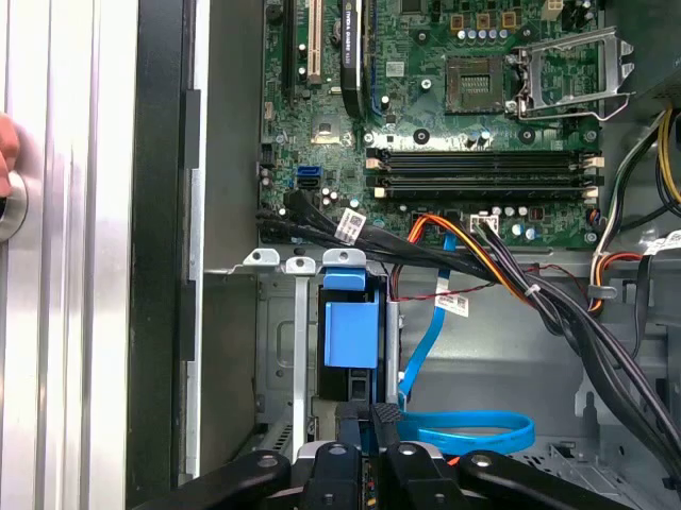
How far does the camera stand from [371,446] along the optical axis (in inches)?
5.47

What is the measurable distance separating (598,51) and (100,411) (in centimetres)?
46.8

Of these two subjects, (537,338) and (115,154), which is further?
(115,154)

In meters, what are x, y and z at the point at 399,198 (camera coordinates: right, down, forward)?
(0.044, -0.045, 0.306)

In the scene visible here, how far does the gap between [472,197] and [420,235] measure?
4.9 centimetres

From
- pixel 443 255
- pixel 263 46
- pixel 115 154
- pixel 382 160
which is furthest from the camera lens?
pixel 115 154

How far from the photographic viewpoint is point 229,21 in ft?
0.700

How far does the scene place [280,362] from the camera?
328mm

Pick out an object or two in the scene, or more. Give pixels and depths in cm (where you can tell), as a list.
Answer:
- drive cage [279, 352]: 32.8 cm
- motherboard [479, 128]: 30.5 cm
- disk [351, 335]: 16.9 cm
- looped blue flat cable [468, 430]

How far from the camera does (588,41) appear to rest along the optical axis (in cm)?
28.3

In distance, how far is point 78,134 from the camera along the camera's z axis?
0.357m

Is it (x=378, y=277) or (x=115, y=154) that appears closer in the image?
(x=378, y=277)

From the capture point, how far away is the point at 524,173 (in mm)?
294

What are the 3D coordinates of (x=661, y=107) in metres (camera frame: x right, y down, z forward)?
(0.216, -0.102, 0.279)

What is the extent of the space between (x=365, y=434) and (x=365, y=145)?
221 mm

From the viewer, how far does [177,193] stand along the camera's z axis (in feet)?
0.530

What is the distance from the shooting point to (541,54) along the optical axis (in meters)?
0.297

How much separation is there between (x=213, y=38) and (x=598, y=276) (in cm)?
26.4
